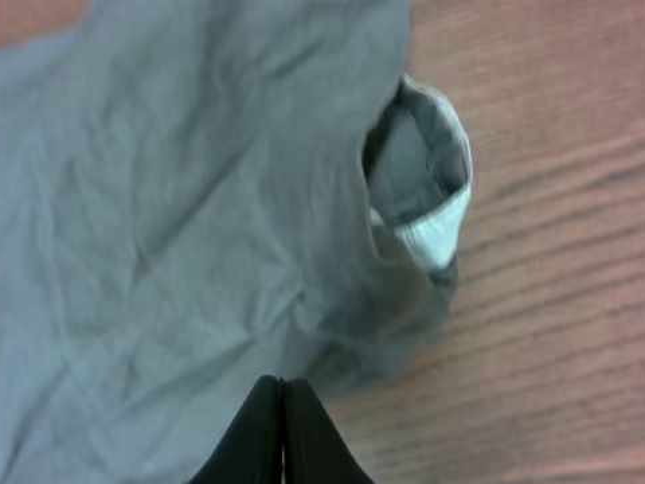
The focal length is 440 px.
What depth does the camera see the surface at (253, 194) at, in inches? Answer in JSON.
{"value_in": 7.6}
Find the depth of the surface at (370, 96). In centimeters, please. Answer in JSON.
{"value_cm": 19.2}
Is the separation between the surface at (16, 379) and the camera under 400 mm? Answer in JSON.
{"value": true}
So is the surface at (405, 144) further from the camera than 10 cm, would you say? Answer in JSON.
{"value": true}
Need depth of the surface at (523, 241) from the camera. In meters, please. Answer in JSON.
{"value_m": 0.193}
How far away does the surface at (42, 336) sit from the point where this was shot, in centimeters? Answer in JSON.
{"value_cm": 19.8}
